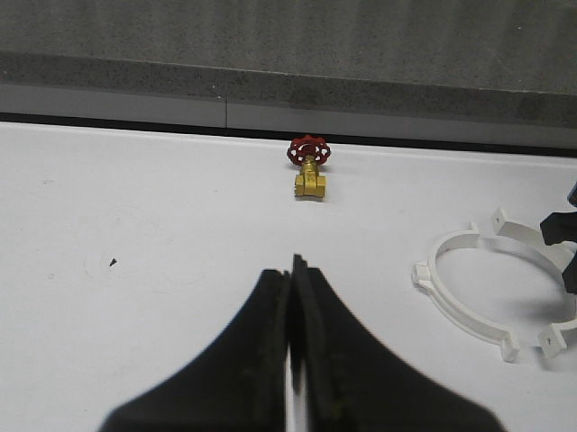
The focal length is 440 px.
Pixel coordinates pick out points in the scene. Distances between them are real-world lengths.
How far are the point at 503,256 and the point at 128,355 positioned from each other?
0.364 m

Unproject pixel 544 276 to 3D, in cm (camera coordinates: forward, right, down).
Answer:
(43.6, 24.9, 7.9)

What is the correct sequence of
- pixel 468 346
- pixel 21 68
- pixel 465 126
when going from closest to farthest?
pixel 468 346
pixel 21 68
pixel 465 126

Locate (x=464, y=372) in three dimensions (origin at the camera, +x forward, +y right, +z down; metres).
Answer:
(0.351, 0.138, 0.139)

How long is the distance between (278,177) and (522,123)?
0.329 metres

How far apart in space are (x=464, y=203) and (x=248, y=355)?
485 mm

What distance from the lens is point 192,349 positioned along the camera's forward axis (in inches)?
13.70

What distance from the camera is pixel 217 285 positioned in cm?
39.8

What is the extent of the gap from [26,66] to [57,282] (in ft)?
0.937

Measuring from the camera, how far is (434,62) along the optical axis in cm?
57.7

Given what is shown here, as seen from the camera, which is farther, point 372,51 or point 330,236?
point 372,51

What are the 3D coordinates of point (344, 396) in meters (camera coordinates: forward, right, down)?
(0.064, 0.008, 0.029)

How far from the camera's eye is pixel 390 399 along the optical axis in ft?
0.205

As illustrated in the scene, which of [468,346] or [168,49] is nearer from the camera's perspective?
[468,346]

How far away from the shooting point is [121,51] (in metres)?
0.534

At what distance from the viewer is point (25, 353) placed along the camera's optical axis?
33.6 cm

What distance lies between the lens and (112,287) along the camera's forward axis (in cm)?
38.7

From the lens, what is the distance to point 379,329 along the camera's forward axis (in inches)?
14.81

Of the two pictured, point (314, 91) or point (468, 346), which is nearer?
point (468, 346)

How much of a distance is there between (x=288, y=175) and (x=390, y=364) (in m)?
0.461

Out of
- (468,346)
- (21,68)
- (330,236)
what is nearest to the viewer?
(468,346)

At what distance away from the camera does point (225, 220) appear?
0.463 meters

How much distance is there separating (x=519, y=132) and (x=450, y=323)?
1.074ft
